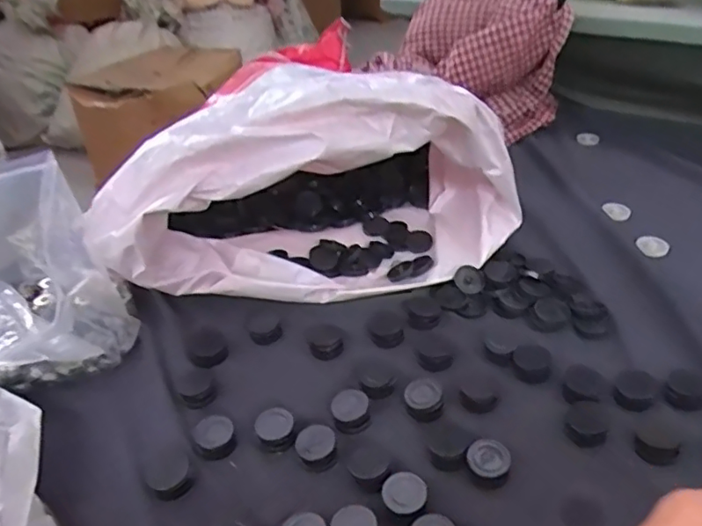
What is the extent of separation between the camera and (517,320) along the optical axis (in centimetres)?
60.9

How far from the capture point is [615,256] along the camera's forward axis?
2.235 ft

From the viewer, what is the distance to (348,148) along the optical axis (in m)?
0.581

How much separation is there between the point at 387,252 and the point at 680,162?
0.497 m

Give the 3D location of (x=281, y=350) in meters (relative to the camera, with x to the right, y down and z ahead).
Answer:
(-0.070, 0.087, 0.591)

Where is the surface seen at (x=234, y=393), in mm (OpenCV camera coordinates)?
(-109, 122, 554)

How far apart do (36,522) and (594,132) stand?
929 mm

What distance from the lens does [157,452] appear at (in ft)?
1.591

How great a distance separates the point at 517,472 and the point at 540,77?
2.163ft

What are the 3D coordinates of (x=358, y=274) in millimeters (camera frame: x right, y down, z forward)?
(8, 13, 671)

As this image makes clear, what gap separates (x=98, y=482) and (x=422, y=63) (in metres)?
0.772

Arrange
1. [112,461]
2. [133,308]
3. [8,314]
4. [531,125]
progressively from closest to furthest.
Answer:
[112,461], [8,314], [133,308], [531,125]

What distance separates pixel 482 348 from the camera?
0.571 meters

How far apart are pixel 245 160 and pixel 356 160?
112mm

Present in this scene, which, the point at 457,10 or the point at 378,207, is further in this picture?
the point at 457,10

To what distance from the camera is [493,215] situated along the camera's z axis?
26.99 inches

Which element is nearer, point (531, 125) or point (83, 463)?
point (83, 463)

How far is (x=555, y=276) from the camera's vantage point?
0.663 m

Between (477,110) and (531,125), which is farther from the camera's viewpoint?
(531,125)

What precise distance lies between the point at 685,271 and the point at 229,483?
0.527m

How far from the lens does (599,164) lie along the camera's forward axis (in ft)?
2.968

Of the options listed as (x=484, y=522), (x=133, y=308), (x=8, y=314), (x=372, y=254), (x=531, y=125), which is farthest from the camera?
(x=531, y=125)

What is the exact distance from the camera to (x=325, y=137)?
0.562 m
